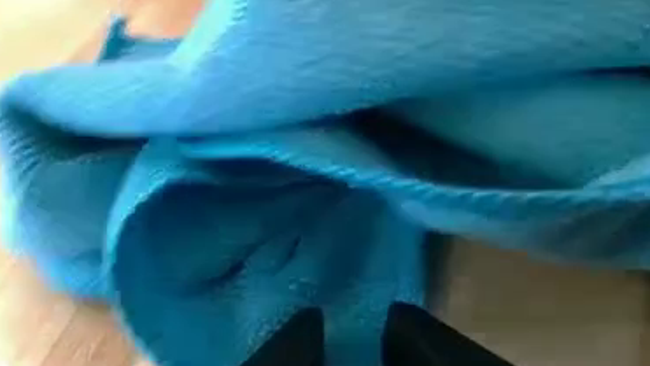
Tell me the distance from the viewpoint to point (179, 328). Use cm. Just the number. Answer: 11.3
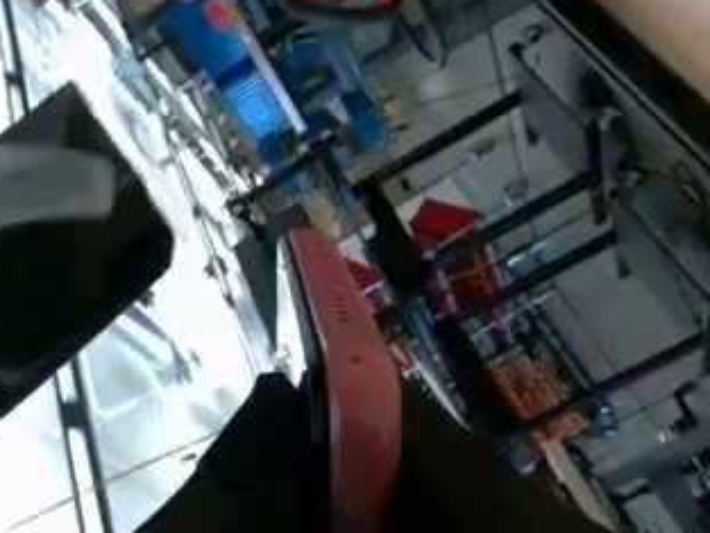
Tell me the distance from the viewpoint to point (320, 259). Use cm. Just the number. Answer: 11.3
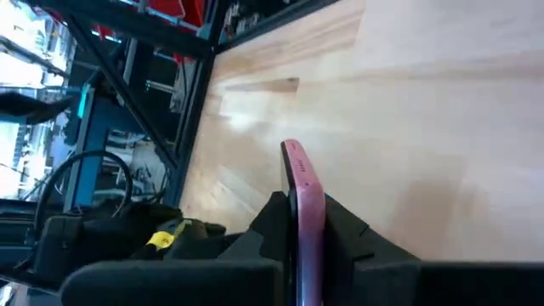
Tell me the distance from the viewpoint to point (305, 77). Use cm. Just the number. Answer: 26.2
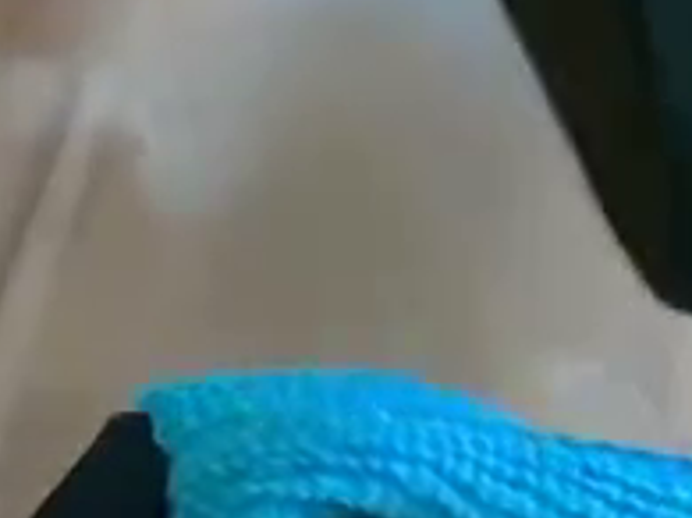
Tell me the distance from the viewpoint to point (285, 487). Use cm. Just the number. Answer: 8.2
